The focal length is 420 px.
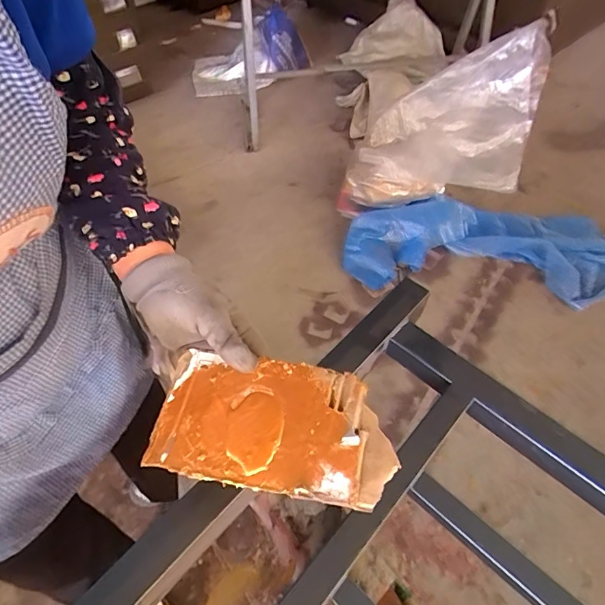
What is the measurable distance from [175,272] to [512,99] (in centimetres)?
162.7

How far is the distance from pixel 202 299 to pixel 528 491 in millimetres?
1174

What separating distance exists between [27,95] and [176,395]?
24.7cm

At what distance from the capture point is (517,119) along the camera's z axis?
56.09 inches

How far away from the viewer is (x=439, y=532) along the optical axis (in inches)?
40.87

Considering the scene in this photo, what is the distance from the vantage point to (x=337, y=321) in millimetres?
1479

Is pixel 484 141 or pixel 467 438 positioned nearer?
pixel 467 438

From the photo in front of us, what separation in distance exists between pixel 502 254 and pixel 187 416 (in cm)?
170.9

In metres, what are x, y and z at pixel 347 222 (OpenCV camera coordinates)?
(0.189, -0.337, 1.756)

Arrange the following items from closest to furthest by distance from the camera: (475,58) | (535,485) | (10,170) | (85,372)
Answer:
(10,170)
(85,372)
(535,485)
(475,58)

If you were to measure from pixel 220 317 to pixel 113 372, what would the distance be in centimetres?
28.0

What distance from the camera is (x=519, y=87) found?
1490 millimetres

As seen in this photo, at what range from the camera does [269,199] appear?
2056mm

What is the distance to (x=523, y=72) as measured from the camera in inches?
58.91

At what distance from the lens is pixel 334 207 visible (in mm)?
1846

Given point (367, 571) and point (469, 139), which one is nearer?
point (367, 571)

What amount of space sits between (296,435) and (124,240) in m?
0.225

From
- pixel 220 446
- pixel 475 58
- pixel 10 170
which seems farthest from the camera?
pixel 475 58

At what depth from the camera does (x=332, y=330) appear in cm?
145.7

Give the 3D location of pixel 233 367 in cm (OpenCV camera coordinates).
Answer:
(-6.1, 5.7, 36.5)

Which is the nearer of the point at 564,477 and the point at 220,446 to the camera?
the point at 220,446

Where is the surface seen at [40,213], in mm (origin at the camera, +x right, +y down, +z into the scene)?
(-172, -58, 272)

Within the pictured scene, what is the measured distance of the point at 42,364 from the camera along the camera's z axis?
1.397 ft
